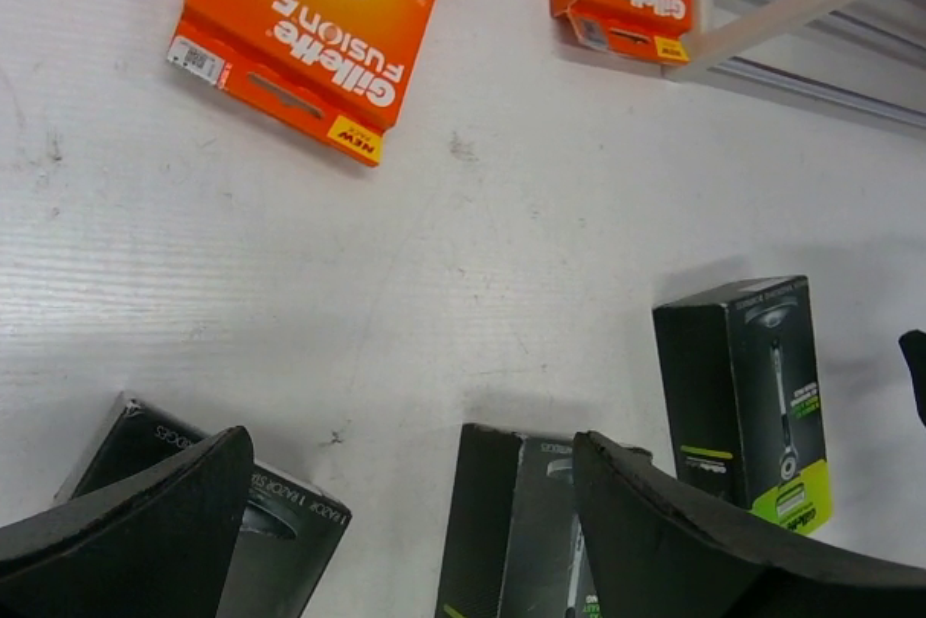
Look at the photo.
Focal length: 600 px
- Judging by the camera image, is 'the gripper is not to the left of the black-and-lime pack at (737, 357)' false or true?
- False.
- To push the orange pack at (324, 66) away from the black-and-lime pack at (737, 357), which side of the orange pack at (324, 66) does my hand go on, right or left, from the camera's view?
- Right.
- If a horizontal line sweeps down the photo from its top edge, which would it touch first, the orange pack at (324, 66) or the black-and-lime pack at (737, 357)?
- The orange pack.
